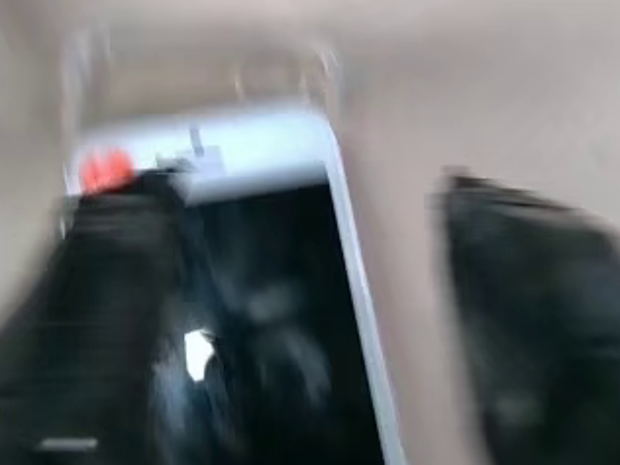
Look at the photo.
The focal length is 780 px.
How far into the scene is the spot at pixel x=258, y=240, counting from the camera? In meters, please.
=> 0.153 m
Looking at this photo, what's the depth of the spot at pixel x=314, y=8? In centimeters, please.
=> 17.5 cm
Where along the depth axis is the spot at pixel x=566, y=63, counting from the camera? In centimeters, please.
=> 17.7 cm
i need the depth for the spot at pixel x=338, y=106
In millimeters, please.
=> 169 mm
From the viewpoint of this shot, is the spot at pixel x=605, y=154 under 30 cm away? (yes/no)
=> yes
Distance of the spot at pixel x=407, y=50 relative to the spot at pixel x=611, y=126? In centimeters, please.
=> 4.7 cm
